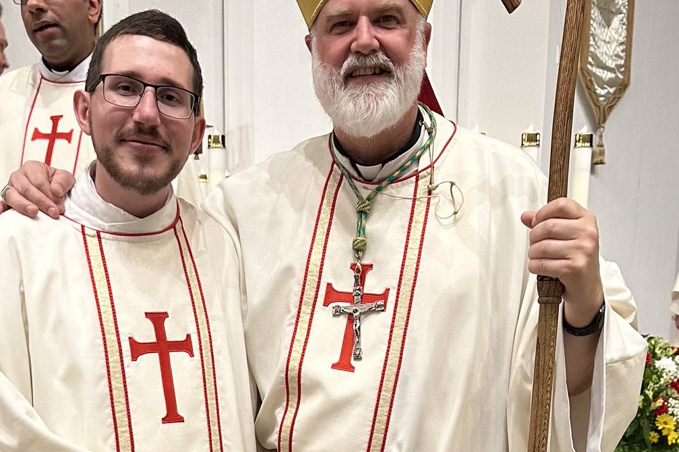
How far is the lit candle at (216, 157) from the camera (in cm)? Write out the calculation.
Edge pixels: (216, 131), (217, 185)
True size ≈ 30.4 cm
Size in the image = sqrt((217 - 216)^2 + (185 - 131)^2) = 54 px
Focal length ≈ 870 px
Depth = focal length * true size / size in the image = 870 * 30.4 / 54 = 489.8 cm
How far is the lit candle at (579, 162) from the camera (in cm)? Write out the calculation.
Edge pixels: (584, 127), (579, 204)
True size ≈ 33.1 cm
Size in the image = sqrt((584 - 579)^2 + (204 - 127)^2) = 77 px
Depth = focal length * true size / size in the image = 870 * 33.1 / 77 = 374.0 cm
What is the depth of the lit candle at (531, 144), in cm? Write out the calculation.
Edge pixels: (530, 125), (536, 162)
True size ≈ 18.3 cm
Size in the image = sqrt((536 - 530)^2 + (162 - 125)^2) = 37 px
Depth = focal length * true size / size in the image = 870 * 18.3 / 37 = 430.3 cm
